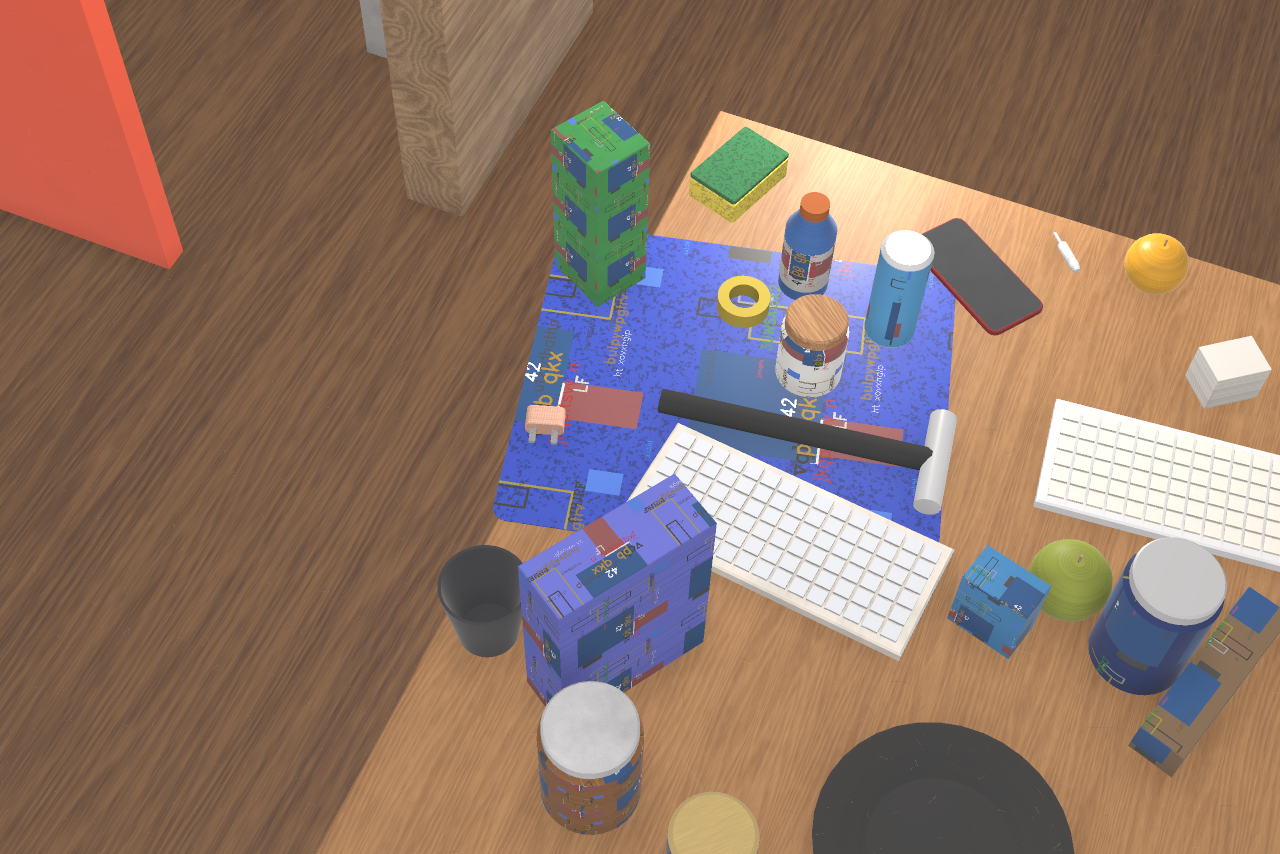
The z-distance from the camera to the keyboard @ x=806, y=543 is 1.6 m.
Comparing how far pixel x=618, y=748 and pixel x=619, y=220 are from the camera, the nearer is pixel x=618, y=748.
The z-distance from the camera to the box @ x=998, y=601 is 1.5 m.
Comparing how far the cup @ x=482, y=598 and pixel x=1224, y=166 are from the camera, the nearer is the cup @ x=482, y=598.
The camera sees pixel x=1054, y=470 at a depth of 1.6 m.
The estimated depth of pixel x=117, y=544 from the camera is 2.6 m.
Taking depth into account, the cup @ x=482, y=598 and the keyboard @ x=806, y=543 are 0.3 m apart.
